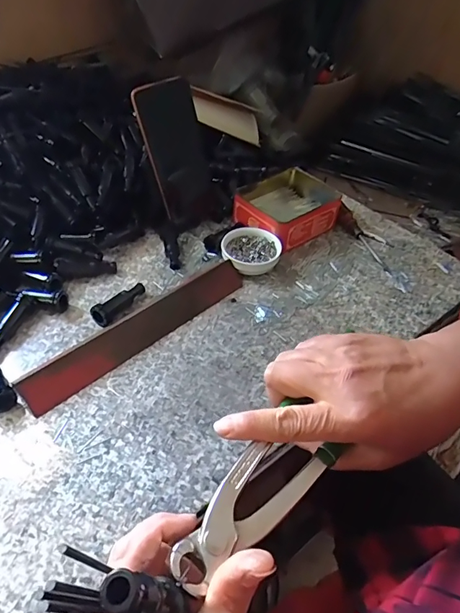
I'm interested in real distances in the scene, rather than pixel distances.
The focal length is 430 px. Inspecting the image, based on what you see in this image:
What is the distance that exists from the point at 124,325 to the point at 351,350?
0.25 metres

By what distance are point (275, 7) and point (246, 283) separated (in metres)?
0.50

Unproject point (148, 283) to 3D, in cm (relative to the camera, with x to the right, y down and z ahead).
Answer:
(-9.7, -2.7, 51.1)

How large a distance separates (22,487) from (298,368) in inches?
9.50

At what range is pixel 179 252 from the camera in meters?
0.55

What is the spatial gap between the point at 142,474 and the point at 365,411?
0.654 feet

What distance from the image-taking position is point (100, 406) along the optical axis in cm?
39.2

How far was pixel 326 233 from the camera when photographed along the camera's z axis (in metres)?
0.60

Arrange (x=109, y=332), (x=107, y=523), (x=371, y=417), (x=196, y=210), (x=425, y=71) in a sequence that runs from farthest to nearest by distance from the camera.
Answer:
(x=425, y=71) > (x=196, y=210) > (x=109, y=332) > (x=107, y=523) > (x=371, y=417)

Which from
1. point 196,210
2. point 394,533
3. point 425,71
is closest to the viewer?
point 394,533

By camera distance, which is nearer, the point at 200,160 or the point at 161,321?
the point at 161,321

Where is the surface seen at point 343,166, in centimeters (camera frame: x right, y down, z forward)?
(20.6, -25.4, 78.1)

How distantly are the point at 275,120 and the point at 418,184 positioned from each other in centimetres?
28.4

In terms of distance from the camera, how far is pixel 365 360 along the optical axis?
26.0 cm

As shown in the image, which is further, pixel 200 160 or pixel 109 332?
pixel 200 160

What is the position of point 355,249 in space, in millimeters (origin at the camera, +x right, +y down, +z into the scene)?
(169, -77, 581)

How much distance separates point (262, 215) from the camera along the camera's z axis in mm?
548

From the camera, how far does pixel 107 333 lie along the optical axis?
0.43m

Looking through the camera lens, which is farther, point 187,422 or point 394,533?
point 394,533

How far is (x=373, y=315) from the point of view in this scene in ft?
1.62

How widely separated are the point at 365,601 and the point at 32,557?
29.5 centimetres

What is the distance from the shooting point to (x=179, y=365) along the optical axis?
430 millimetres

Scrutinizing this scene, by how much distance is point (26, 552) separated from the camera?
1.004ft
